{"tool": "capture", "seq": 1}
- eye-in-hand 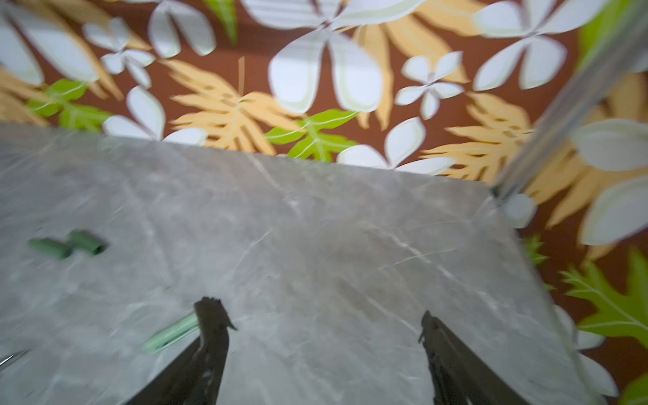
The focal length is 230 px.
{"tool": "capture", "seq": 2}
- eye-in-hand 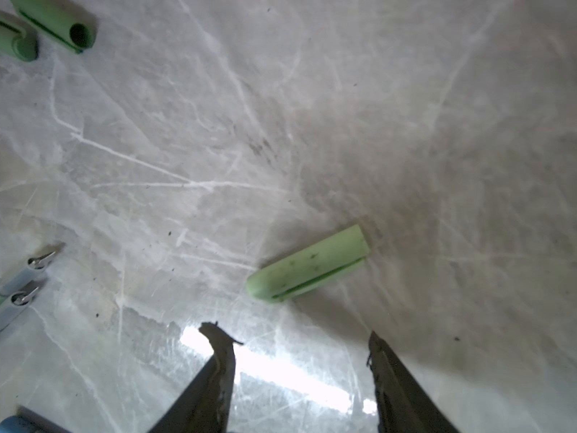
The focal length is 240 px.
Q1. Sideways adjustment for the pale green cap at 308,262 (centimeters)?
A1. 0.5 centimetres to the right.

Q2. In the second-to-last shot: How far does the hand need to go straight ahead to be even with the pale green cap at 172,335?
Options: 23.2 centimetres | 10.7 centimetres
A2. 10.7 centimetres

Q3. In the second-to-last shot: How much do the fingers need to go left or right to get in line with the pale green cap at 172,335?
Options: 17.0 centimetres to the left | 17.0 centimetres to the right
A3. 17.0 centimetres to the left

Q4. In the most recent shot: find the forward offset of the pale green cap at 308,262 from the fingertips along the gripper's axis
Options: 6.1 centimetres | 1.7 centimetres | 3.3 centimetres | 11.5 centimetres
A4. 3.3 centimetres

